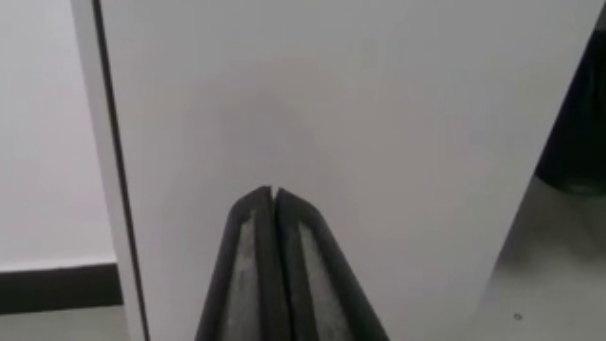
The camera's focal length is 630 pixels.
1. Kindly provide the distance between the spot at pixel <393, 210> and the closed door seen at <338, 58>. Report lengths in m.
I get 0.095m.
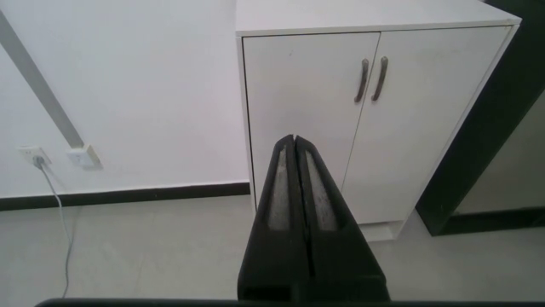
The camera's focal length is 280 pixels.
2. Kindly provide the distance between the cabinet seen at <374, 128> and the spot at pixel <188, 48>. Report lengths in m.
I get 0.453m.
